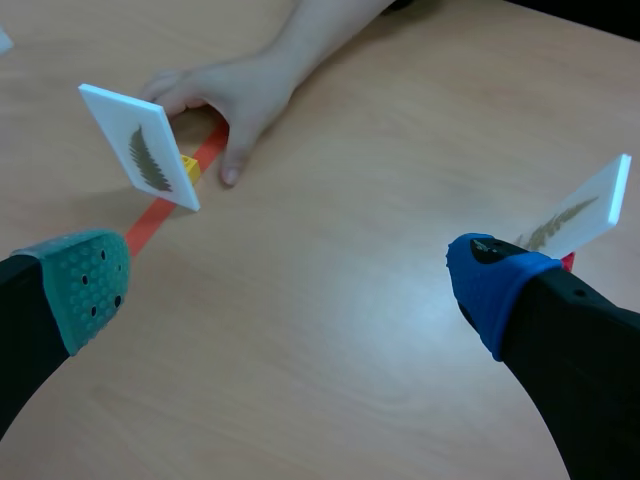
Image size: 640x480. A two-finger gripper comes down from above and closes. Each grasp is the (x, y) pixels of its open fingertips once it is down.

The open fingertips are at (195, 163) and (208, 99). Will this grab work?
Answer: No

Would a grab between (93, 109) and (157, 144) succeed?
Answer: No

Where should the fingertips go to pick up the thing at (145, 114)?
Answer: [[112, 159], [136, 96]]

